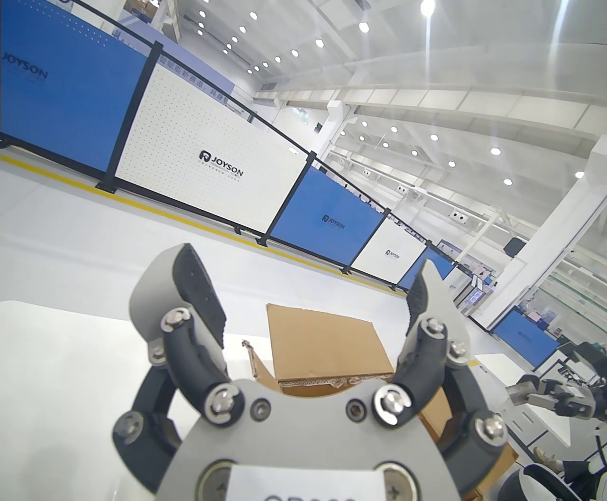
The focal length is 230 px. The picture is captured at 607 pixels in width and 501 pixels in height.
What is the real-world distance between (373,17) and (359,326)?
349.58 inches

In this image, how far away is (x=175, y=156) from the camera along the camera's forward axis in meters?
1.87

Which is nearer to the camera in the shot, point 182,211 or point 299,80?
point 182,211

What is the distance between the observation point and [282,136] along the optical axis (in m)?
2.14

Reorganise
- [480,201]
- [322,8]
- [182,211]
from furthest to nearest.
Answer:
[480,201]
[322,8]
[182,211]

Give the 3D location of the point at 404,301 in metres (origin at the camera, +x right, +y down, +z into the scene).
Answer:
(1.719, 0.929, 4.064)

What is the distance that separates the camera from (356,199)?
112.15 inches

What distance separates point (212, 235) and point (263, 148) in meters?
0.96

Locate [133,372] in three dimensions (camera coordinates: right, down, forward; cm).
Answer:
(-28.5, 19.7, 34.9)

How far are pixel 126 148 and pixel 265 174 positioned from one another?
3.769 feet

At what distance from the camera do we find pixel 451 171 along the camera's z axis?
8.30 meters

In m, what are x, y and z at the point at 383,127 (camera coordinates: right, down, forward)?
(3.002, -4.955, 9.026)

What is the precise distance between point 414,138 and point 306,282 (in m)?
8.48

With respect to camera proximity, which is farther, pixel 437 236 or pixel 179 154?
pixel 437 236

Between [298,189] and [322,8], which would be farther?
[322,8]

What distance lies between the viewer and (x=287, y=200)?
250.2 cm

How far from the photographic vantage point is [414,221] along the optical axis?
29.094 feet

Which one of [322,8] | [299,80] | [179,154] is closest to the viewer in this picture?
[179,154]

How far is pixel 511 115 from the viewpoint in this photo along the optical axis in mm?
5420

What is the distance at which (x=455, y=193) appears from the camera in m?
8.20

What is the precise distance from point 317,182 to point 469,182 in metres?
8.05

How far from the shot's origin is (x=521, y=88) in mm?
5257

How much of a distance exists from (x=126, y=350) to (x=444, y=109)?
879.8 centimetres
